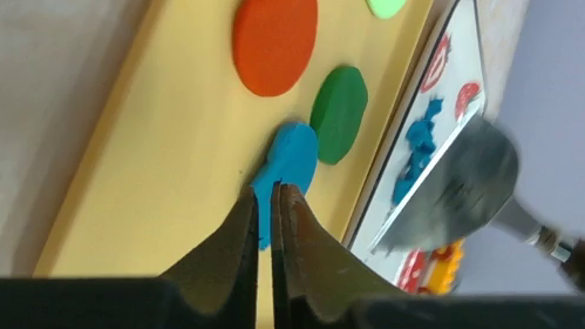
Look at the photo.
### Find the spatula blade and give the pixel. (Use 'None' if it's out of view.)
(456,187)

### Say the depth of the yellow tray near (165,143). (Use 'None' if it's out of view.)
Approximately 193 millimeters.

